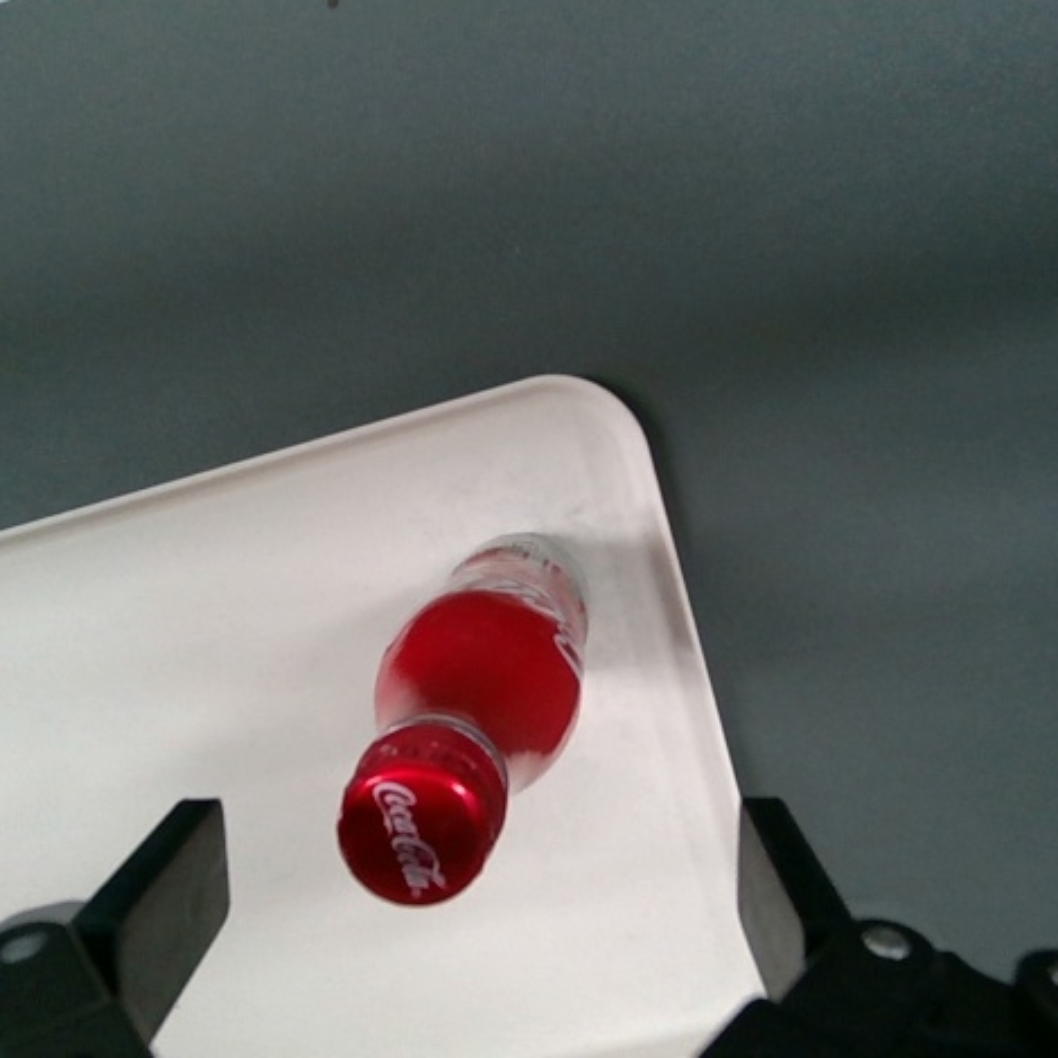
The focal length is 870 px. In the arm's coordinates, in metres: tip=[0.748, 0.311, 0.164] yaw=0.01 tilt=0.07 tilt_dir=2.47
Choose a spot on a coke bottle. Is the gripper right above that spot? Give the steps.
Coke bottle: pixel (474, 709)
Spot straight below the gripper: (472, 816)
Gap right in the image ~ -0.003 m
Gap up in the image ~ 0.010 m
Image right, in the arm's axes = (cos(yaw), sin(yaw)) = (cos(0.01), sin(0.01)) = (1.000, 0.010)
Image up, in the arm's axes = (-sin(yaw), cos(yaw)) = (-0.010, 1.000)
Move = gap right * image right + gap up * image up = -0.003 * (1.000, 0.010) + 0.010 * (-0.010, 1.000) = (-0.003, 0.010) m
Target = tip + move = (0.748, 0.311) + (-0.003, 0.010) = (0.745, 0.321) m
Length of the move = sqrt((-0.003)**2 + 0.010**2) = 0.010 m
Lined up (within 0.02 m)? 0.010 < 0.02, so yes
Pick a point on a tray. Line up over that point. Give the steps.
Tray: pixel (68, 695)
Spot straight below the gripper: (472, 816)
Gap right in the image ~ -0.180 m
Gap up in the image ~ -0.027 m (measured in the arm's xy plane; from this camera angle, the point appears above the landing spot)
Image right, in the arm's axes = (cos(yaw), sin(yaw)) = (cos(0.01), sin(0.01)) = (1.000, 0.010)
Image up, in the arm's axes = (-sin(yaw), cos(yaw)) = (-0.010, 1.000)
Move = gap right * image right + gap up * image up = -0.180 * (1.000, 0.010) + (-0.027) * (-0.010, 1.000) = (-0.180, -0.029) m
Target = tip + move = (0.748, 0.311) + (-0.180, -0.029) = (0.568, 0.282) m
Length of the move = sqrt((-0.180)**2 + (-0.029)**2) = 0.182 m
Lined up to begin with (within 0.02 m)? 0.182 >= 0.02, so no
